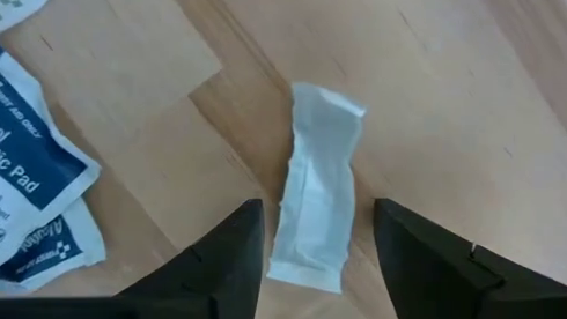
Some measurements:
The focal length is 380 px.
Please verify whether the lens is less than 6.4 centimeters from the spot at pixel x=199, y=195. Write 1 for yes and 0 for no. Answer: 0
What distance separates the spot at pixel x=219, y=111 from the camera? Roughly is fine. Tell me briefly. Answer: The spot at pixel x=219, y=111 sits 11 centimeters from the camera.
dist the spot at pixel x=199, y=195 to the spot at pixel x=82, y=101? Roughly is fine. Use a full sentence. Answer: The spot at pixel x=199, y=195 and the spot at pixel x=82, y=101 sit about 4 centimeters from each other.
